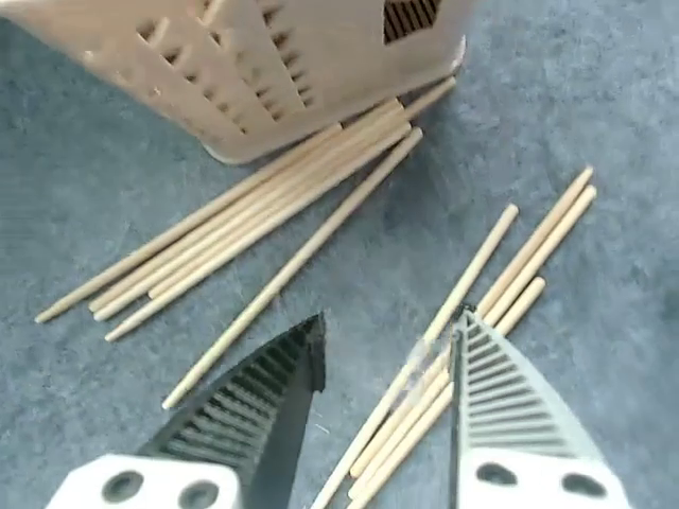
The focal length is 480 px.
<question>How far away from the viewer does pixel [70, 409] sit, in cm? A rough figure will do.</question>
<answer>It's roughly 26 cm from the lens.</answer>
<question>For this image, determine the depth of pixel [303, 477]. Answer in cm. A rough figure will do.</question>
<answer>About 24 cm from the camera.</answer>
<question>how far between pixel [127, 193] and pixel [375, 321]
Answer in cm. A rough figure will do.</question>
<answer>Around 15 cm.</answer>
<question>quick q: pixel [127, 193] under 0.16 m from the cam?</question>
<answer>No.</answer>
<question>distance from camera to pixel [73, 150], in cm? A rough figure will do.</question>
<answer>Its depth is about 27 cm.</answer>
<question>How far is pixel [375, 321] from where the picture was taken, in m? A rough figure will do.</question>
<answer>I'd estimate 0.24 m.</answer>
